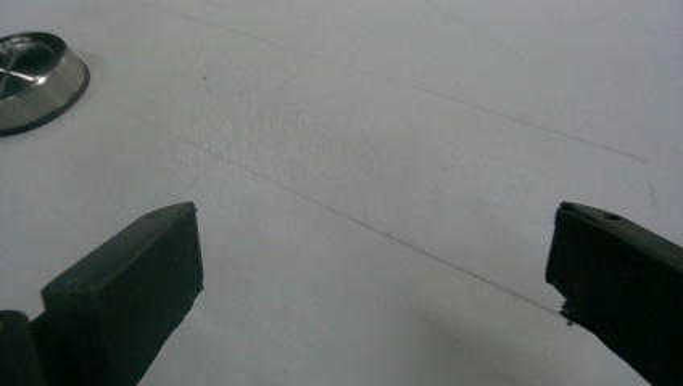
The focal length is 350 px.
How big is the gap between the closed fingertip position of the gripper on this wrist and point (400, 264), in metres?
0.05

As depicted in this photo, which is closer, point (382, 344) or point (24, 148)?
point (382, 344)

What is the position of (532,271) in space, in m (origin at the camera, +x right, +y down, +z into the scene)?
(0.079, 0.033, 0.144)

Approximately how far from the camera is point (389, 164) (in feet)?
0.58

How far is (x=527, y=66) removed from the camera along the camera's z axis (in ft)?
0.69

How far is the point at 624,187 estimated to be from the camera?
16.4 centimetres

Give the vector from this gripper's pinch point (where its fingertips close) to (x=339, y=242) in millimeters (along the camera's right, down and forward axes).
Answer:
(-10, 16, 44)

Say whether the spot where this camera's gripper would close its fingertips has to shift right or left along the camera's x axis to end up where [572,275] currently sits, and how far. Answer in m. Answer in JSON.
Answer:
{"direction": "right", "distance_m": 0.046}

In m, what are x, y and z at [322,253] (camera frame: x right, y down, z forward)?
(-0.008, 0.027, 0.154)

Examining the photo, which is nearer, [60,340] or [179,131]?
[60,340]

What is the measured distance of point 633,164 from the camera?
170 mm

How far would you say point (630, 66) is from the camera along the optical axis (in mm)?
207

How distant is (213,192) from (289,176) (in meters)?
0.04

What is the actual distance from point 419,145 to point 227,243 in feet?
0.35

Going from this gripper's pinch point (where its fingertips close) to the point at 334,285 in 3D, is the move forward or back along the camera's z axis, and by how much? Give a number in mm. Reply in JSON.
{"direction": "forward", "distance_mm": 34}

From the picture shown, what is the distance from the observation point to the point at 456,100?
0.20 m

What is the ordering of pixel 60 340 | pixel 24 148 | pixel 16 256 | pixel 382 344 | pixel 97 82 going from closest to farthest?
pixel 60 340
pixel 382 344
pixel 16 256
pixel 24 148
pixel 97 82

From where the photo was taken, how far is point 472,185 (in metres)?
0.17

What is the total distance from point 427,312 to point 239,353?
75 millimetres

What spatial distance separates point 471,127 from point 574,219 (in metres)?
0.12

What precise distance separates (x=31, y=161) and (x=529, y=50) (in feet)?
0.98

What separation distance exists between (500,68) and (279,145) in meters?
0.14

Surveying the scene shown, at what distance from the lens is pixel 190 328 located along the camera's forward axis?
0.456 feet

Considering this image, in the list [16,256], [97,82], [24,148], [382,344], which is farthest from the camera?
[97,82]

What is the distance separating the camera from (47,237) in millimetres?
165

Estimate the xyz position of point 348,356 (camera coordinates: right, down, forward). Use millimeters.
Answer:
(3, 62, 131)
